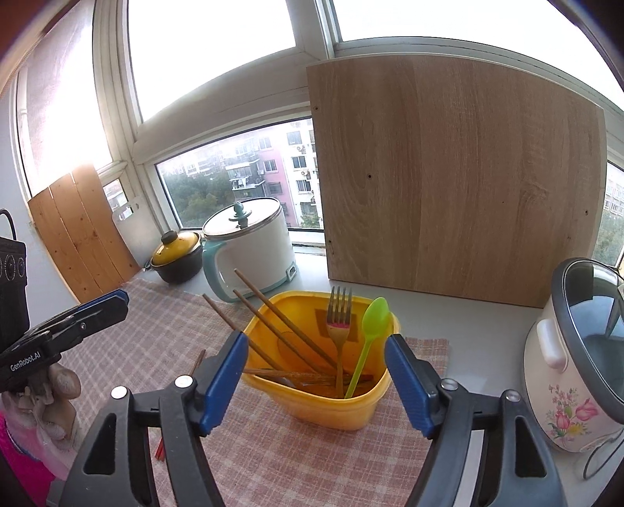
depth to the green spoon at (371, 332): 0.218 meters
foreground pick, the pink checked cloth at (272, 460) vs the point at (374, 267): the pink checked cloth at (272, 460)
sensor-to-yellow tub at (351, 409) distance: 0.157 meters
